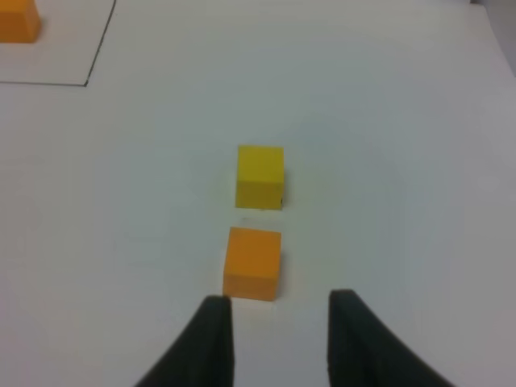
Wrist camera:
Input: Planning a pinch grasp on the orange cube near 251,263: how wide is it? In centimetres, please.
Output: 4.2
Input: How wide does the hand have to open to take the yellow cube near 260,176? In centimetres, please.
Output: 4.0
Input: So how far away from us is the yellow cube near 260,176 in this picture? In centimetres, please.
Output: 41.5
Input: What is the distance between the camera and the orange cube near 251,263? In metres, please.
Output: 0.363
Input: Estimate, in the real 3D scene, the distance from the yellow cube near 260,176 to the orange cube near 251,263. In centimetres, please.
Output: 8.3
